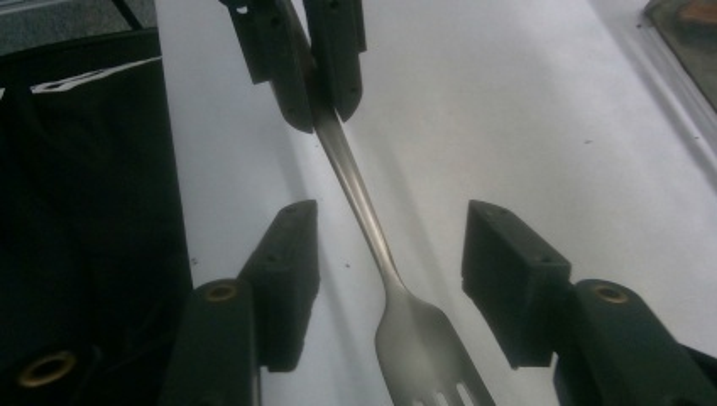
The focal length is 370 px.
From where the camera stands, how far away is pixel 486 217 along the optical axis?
88 millimetres

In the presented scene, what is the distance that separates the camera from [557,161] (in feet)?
0.579

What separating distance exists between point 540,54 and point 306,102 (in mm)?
153

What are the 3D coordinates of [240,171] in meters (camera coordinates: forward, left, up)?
(0.171, 0.055, 0.015)

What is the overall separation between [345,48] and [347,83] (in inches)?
0.44

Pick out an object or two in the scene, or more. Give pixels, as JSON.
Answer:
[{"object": "fork", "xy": [364, 203]}]

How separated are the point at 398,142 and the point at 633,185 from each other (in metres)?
0.113

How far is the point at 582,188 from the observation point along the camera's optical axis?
0.172 metres

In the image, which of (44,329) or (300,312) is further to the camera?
(44,329)

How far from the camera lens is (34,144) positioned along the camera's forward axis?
0.210 m

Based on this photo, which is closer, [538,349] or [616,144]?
[538,349]

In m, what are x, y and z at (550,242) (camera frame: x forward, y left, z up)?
(0.163, -0.085, -0.018)

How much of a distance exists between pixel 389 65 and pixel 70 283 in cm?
19.5

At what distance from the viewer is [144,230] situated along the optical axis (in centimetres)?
21.2

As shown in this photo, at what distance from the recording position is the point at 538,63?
0.196m

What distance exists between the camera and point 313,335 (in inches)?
5.80

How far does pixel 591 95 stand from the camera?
190 mm

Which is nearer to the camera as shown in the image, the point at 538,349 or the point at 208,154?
the point at 538,349
